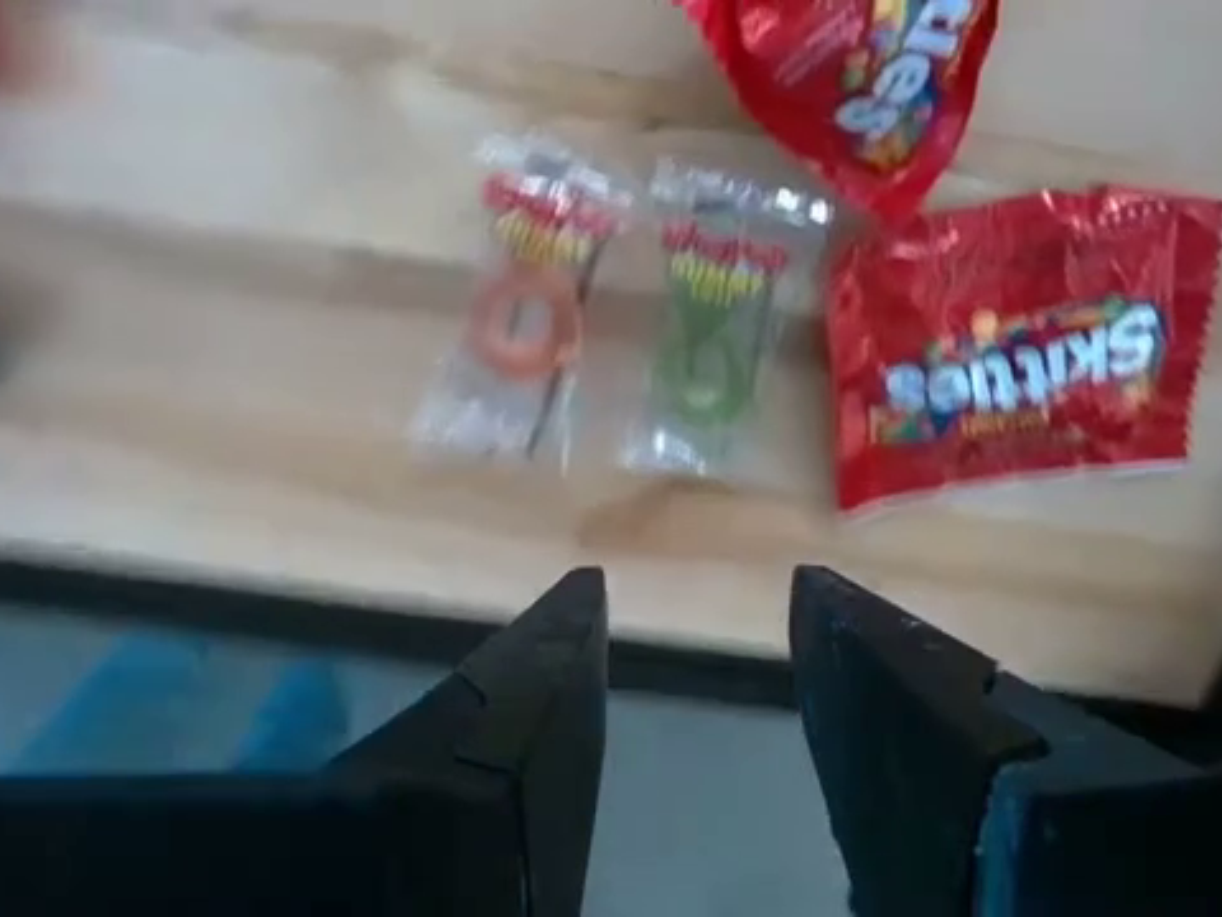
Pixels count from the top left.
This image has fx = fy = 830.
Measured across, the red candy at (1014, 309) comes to 8.3 cm.
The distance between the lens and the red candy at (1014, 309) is 18.0 cm.
